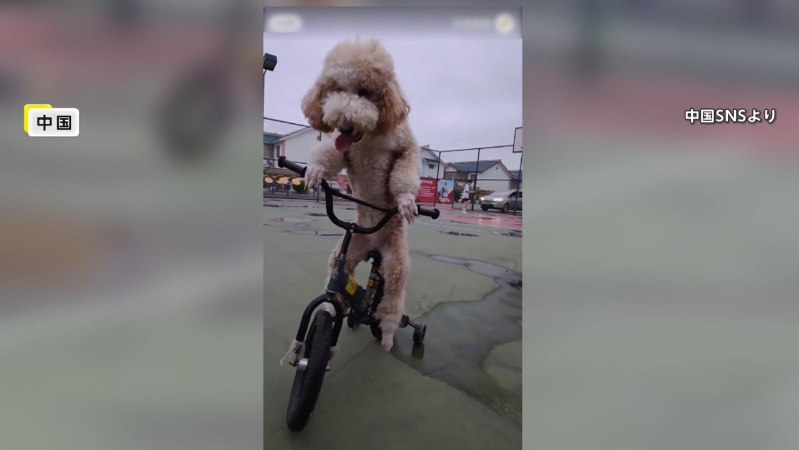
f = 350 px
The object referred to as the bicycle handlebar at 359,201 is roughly 44.1 centimetres long.
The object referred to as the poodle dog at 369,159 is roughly 82.0 centimetres long.
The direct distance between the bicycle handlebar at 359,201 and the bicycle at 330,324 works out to 34.5 centimetres.
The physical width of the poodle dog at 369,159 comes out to 30.4 centimetres.
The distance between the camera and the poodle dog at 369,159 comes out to 94.8 centimetres.
